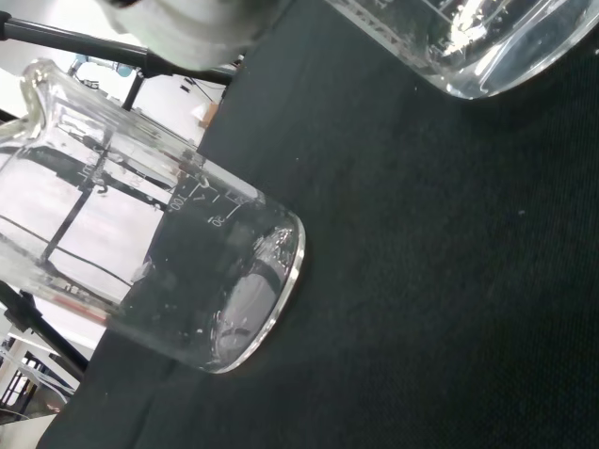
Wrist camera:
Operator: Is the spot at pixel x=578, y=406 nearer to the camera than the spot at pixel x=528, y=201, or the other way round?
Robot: the spot at pixel x=578, y=406
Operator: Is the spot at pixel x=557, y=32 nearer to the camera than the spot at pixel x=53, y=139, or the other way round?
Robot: the spot at pixel x=557, y=32
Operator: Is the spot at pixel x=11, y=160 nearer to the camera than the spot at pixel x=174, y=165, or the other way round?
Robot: the spot at pixel x=11, y=160
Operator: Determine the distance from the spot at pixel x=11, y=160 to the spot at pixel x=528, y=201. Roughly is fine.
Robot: about 13 centimeters
